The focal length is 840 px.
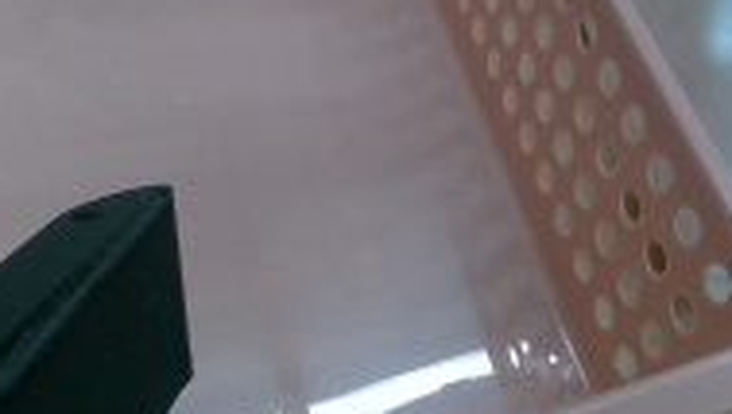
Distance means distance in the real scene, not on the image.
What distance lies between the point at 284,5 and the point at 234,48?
2.7cm

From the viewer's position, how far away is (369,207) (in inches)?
10.26

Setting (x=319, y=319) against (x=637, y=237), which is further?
(x=319, y=319)

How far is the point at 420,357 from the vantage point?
0.778 feet

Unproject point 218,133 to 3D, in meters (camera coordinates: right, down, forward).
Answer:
(-0.045, -0.023, 0.268)

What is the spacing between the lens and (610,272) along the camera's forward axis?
22.1cm

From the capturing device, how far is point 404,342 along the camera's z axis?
23.9 centimetres

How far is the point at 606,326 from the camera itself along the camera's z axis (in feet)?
0.741

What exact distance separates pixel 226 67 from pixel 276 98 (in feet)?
0.066

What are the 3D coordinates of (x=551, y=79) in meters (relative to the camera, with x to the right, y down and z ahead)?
(0.054, -0.037, 0.237)

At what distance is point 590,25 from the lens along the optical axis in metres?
0.218

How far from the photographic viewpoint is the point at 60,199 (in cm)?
24.9

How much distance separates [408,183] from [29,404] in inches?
8.00

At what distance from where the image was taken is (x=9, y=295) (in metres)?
0.076

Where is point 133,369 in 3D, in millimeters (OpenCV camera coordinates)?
(-23, 16, 87)

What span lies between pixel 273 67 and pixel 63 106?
0.214ft

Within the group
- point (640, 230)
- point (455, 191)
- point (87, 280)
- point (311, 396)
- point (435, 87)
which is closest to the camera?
point (87, 280)

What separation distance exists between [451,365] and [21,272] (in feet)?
0.561

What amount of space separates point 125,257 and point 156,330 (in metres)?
0.011

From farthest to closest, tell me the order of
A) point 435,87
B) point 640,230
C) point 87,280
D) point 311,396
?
1. point 435,87
2. point 311,396
3. point 640,230
4. point 87,280

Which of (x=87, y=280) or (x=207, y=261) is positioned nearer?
(x=87, y=280)

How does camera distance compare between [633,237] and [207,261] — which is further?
[207,261]

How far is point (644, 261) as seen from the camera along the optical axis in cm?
20.5
